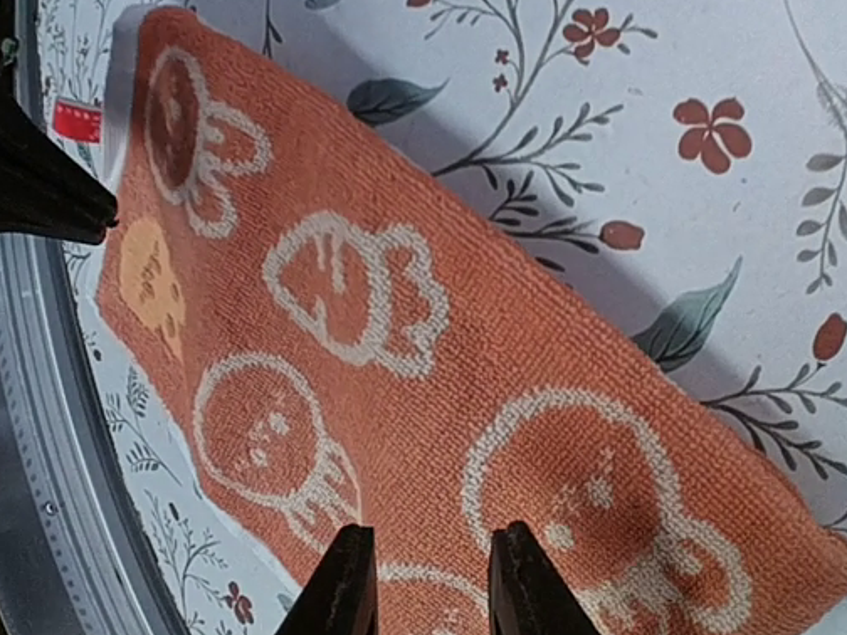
Is the towel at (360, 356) beyond where the jaws end up after a 3 inches advance along their pointing direction?
no
Would you need to slide right to line up with the towel?
no
